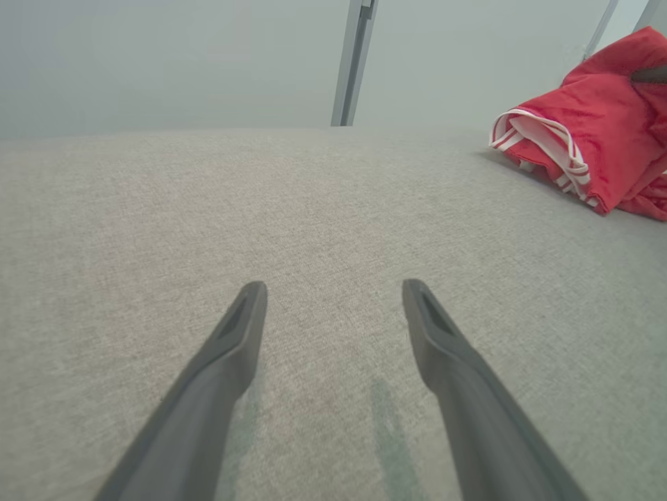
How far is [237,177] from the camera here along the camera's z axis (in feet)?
0.765

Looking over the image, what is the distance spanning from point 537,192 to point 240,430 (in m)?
0.330

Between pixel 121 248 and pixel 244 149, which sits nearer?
pixel 121 248

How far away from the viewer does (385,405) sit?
124 mm

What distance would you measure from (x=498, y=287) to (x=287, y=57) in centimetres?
57.5

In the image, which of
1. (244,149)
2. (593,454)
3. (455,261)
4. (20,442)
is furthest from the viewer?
(244,149)

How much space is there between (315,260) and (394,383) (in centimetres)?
7.1

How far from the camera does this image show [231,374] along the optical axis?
0.252ft

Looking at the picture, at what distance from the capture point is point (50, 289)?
0.134 meters

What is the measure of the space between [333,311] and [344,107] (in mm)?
665

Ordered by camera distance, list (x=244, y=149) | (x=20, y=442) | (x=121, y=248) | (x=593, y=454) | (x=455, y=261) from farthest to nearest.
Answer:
(x=244, y=149) > (x=455, y=261) > (x=121, y=248) > (x=593, y=454) > (x=20, y=442)

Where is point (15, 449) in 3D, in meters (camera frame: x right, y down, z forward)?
(-0.088, 0.055, 0.092)

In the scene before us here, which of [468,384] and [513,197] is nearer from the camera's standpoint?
[468,384]

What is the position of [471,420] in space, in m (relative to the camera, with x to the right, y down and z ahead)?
(0.026, 0.032, 0.064)

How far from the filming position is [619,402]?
149 mm

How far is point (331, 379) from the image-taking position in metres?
0.127

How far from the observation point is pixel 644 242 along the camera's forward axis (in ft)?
0.961

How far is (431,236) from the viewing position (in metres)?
0.215

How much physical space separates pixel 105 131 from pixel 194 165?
394 mm

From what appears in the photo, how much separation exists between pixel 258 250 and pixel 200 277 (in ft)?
0.107

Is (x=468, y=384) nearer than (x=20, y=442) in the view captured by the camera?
Yes

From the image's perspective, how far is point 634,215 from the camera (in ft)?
1.121

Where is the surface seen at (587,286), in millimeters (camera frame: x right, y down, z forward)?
(159, 23, 211)
